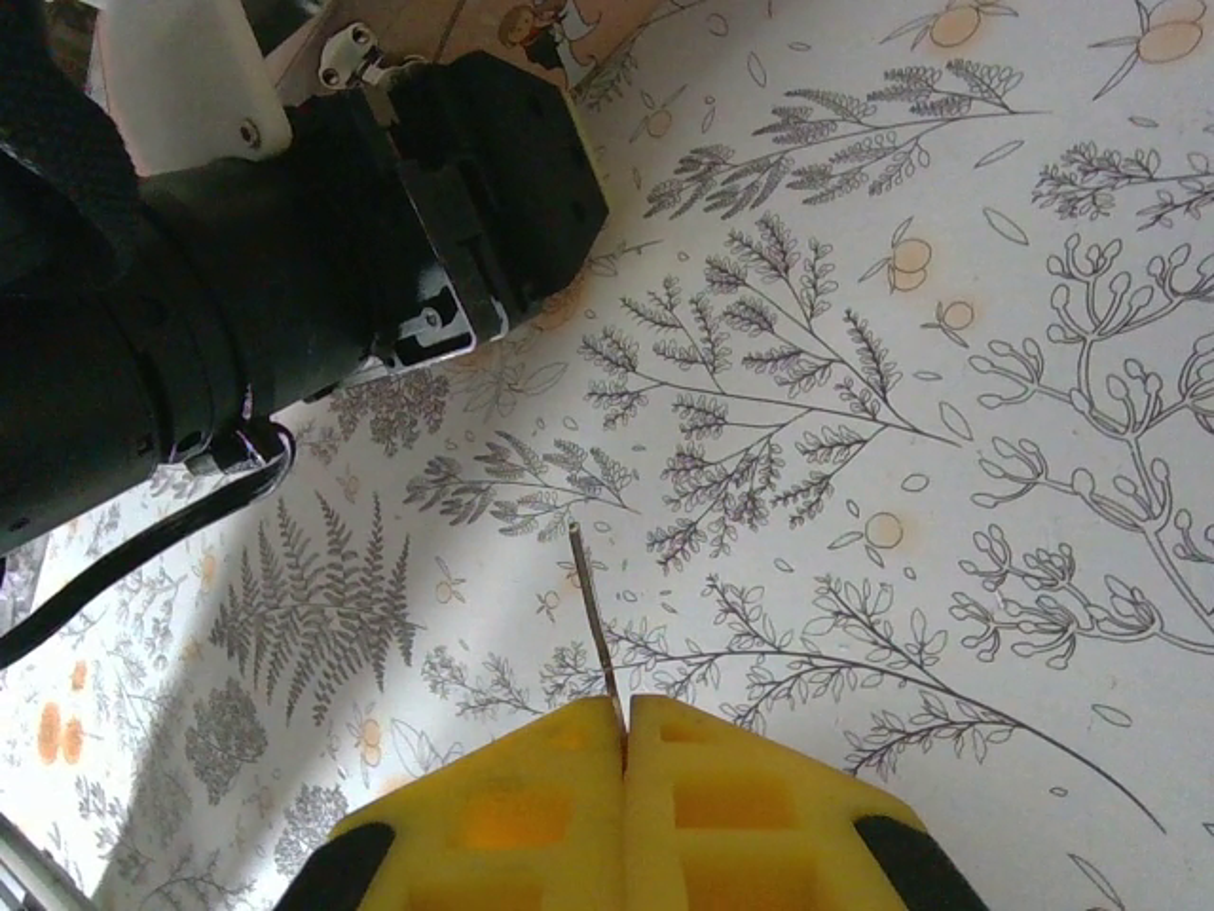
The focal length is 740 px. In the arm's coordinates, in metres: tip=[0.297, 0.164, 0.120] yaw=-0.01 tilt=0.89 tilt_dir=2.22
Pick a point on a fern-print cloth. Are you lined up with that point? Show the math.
Fern-print cloth: at (862, 403)
Going straight down, the gripper lands at: (885, 678)
Error right in the picture ≈ 0.001 m
Error up in the picture ≈ 0.068 m
Picture right, in the arm's axes = (cos(yaw), sin(yaw)) = (cos(-0.01), sin(-0.01)) = (1.000, -0.010)
Picture up, in the arm's axes = (-sin(yaw), cos(yaw)) = (0.010, 1.000)
Move = error right * picture right + error up * picture up = 0.001 * (1.000, -0.010) + 0.068 * (0.010, 1.000) = (0.002, 0.068) m
New position = tip + move = (0.297, 0.164) + (0.002, 0.068) = (0.299, 0.232) m
Distance to move = sqrt(0.002^2 + 0.068^2) = 0.068 m
Lined up (within 0.02 m)? 0.068 >= 0.02, so no
